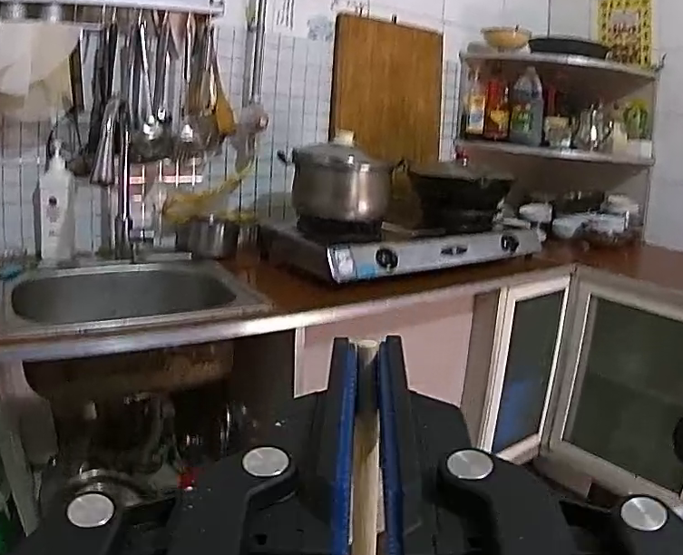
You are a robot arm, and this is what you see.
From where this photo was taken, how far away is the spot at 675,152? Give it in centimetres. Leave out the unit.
173.6

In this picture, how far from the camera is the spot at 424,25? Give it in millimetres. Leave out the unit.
1757

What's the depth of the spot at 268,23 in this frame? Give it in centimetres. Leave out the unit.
145.1

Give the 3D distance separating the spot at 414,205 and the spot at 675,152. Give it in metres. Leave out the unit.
1.030

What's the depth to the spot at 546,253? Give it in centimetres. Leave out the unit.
164.3

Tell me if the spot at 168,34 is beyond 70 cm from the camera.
yes

